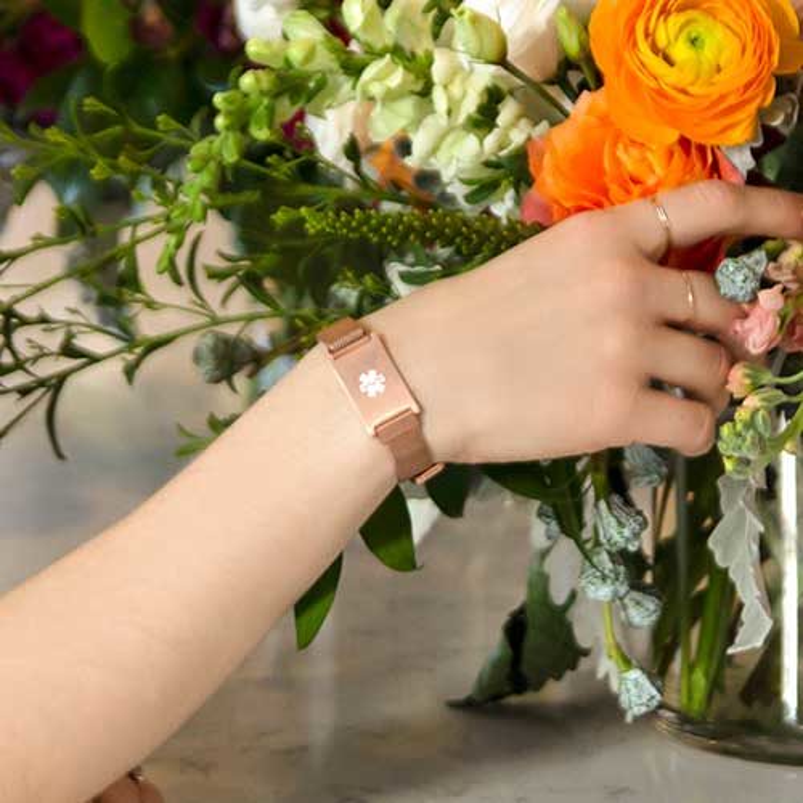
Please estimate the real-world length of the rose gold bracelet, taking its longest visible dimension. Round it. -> It's about 2 in long.
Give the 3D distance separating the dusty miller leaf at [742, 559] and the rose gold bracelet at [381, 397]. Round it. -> Best guess: 5 in.
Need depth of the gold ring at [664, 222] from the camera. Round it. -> Approximately 32 in.
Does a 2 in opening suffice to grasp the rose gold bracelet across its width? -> yes
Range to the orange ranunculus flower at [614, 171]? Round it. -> Roughly 32 in.
